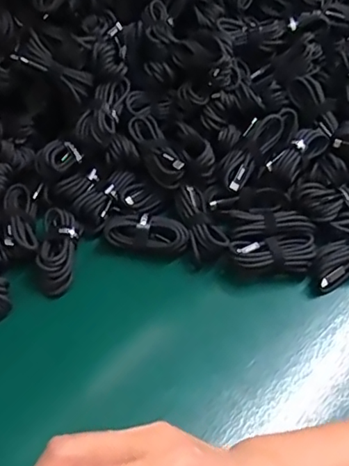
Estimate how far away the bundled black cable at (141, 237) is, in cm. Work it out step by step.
Edges: (104, 227), (189, 239)
Actual span: about 7.9 cm
Span in the image = sqrt((189 - 104)^2 + (239 - 227)^2) = 86 px
Focal length: about 530 px
Depth = focal length * actual span / span in the image = 530 * 7.9 / 86 = 48.7 cm
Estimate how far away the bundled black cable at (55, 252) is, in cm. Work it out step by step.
Edges: (64, 209), (48, 296)
Actual span: about 7.7 cm
Span in the image = sqrt((64 - 48)^2 + (296 - 209)^2) = 88 px
Depth = focal length * actual span / span in the image = 530 * 7.7 / 88 = 46.4 cm
